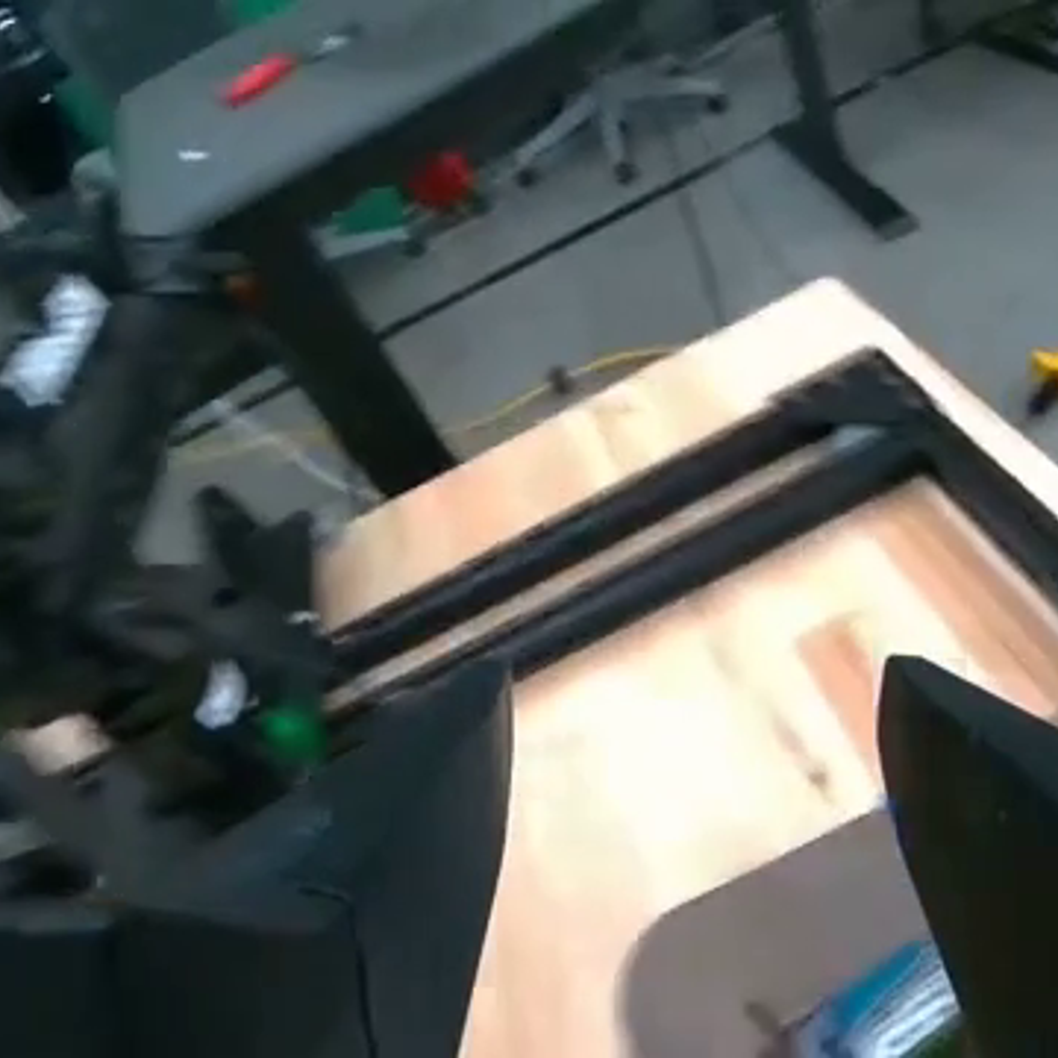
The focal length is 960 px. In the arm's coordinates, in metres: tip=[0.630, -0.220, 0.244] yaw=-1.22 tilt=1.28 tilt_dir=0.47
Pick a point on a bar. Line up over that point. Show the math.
Bar: at (886, 1009)
Where the gripper would land: below the image
Error right in the image: about -0.010 m
Error up in the image: about 0.053 m
Image right, in the arm's axes = (cos(yaw), sin(yaw)) = (cos(-1.22), sin(-1.22)) = (0.344, -0.939)
Image up, in the arm's axes = (-sin(yaw), cos(yaw)) = (0.939, 0.344)
Move = error right * image right + error up * image up = -0.010 * (0.344, -0.939) + 0.053 * (0.939, 0.344) = (0.046, 0.028) m
Goal = tip + move = (0.630, -0.220) + (0.046, 0.028) = (0.676, -0.192) m
Length of the move = sqrt(0.046^2 + 0.028^2) = 0.054 m
Already lined up (within 0.02 m)? 0.054 >= 0.02, so no
